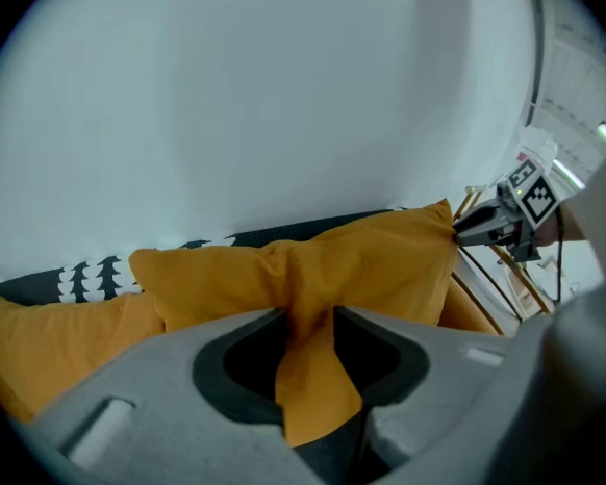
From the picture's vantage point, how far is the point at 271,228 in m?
0.236

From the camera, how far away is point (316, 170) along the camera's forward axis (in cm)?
20.5

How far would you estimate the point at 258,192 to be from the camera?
19.4 cm

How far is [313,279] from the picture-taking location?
0.113 metres

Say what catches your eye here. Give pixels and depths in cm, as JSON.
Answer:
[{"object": "white wall", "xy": [237, 95], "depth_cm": 10.7}]

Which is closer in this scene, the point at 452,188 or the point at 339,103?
the point at 339,103

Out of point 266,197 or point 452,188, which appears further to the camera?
point 452,188

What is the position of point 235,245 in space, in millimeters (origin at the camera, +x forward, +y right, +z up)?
(206, -92, -4)

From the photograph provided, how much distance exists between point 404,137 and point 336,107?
0.536 ft

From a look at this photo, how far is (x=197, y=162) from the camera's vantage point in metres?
0.136

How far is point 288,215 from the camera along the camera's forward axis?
0.242 meters

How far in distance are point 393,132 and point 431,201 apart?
41.7 cm

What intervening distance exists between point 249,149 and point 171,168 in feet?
0.282

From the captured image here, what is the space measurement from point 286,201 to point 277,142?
85mm

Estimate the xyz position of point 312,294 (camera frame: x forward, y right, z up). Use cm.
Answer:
(10.9, 0.7, -3.7)

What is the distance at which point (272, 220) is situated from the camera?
0.763ft

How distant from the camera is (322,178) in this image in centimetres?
21.9

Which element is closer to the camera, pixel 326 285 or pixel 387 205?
pixel 326 285
